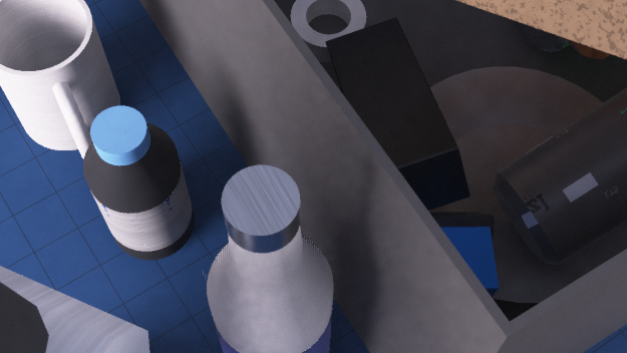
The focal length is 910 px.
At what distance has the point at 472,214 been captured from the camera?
0.540 metres

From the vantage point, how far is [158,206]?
1.709ft

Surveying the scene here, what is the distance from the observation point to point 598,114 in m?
0.537

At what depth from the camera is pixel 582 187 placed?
518 mm

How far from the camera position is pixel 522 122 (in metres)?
0.621

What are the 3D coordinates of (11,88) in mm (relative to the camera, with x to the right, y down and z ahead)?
(-184, -53, 557)

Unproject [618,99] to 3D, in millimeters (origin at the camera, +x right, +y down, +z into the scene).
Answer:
(181, -46, 538)

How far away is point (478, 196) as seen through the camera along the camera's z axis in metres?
0.596

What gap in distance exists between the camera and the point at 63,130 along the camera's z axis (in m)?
0.595

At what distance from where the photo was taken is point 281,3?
67.2cm

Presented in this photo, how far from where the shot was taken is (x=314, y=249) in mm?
417
